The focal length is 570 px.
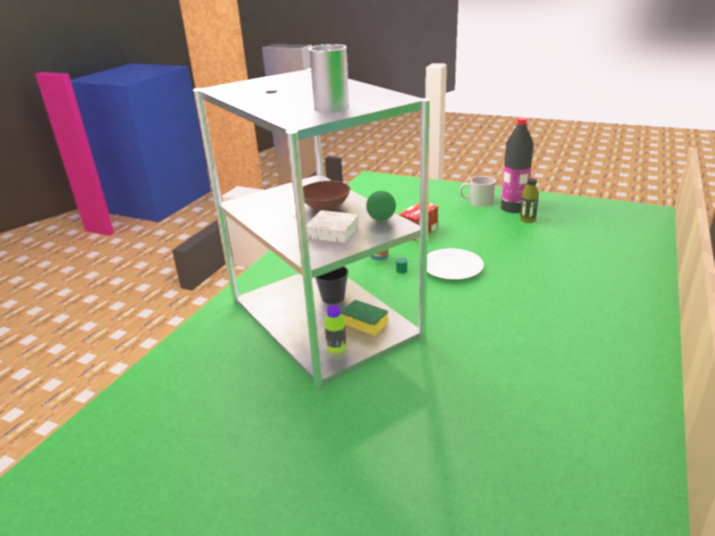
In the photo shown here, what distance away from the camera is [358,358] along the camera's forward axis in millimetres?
1285

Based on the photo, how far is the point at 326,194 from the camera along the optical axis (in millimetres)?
1382

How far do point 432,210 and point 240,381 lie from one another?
85.3cm

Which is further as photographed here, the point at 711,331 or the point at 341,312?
the point at 341,312

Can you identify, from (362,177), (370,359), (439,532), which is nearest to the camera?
(439,532)

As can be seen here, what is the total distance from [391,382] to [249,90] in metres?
0.695

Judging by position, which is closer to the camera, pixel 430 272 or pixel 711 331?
pixel 711 331

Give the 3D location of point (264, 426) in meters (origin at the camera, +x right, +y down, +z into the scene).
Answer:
(-0.184, 0.316, 1.143)

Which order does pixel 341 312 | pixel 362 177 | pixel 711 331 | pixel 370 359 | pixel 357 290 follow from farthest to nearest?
pixel 362 177
pixel 357 290
pixel 341 312
pixel 370 359
pixel 711 331

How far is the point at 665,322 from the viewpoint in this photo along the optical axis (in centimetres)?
137.5

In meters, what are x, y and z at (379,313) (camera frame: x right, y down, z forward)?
(0.052, 0.108, 1.372)

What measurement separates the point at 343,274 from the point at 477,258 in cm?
41.6

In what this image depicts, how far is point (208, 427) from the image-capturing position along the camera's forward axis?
114.8 centimetres

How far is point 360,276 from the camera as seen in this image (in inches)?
64.13

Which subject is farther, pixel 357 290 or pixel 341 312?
pixel 357 290

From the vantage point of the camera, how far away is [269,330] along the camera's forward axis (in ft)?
4.567

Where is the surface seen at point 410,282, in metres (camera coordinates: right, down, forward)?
(0.147, 0.041, 1.587)

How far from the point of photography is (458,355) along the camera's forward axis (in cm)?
130.7

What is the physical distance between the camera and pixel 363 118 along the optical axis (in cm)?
102.6

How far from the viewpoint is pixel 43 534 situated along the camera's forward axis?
95.5 cm

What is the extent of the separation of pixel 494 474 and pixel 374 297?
1.964 feet

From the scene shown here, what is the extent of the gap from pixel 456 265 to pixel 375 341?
43.2 centimetres

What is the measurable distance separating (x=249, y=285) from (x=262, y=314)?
0.187 m
